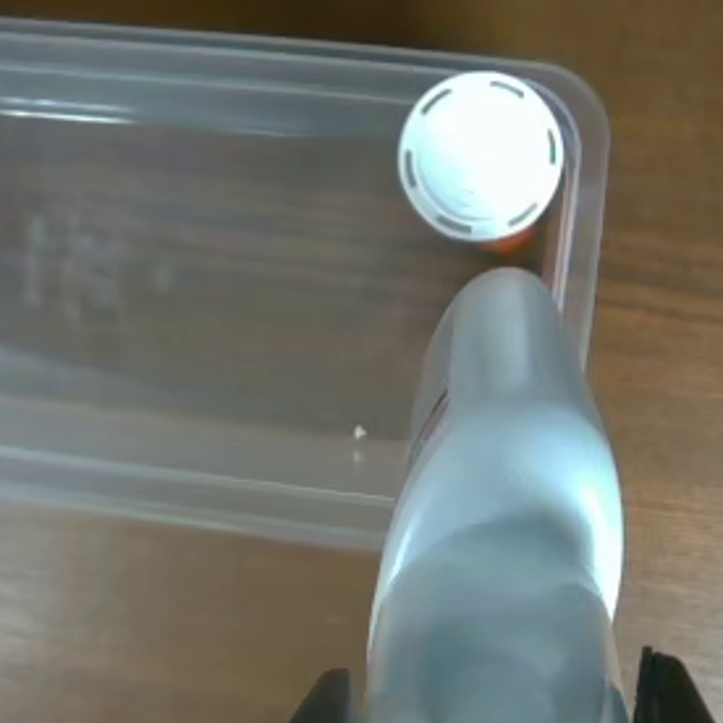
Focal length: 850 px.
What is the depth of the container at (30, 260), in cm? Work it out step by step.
Real span ≈ 19.1 cm
Edges: (78, 506), (114, 30)
Apparent span = √((114 − 78)² + (506 − 30)²) = 477 px
Distance from the camera = focal length × real span ÷ apparent span = 850 × 19.1 ÷ 477 = 34.0 cm
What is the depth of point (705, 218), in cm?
30.9
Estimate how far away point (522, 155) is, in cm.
17.9
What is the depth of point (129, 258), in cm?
33.8
